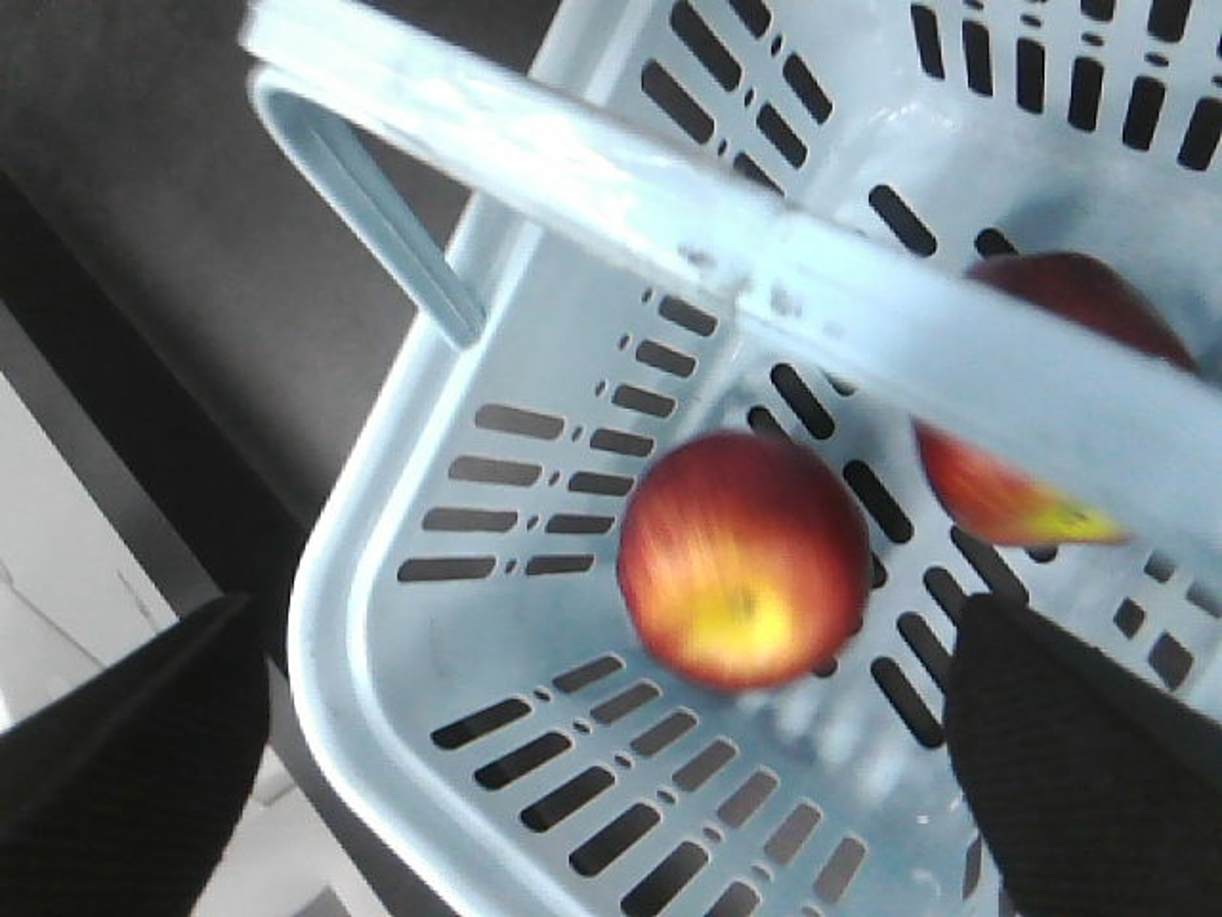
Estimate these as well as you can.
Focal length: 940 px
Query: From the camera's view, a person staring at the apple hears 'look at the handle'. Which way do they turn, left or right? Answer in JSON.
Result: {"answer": "right"}
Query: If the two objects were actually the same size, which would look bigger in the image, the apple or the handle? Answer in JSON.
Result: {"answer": "the handle"}
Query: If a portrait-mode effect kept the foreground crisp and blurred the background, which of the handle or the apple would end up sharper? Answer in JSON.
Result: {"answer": "the handle"}
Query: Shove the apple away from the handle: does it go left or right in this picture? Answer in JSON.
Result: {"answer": "left"}
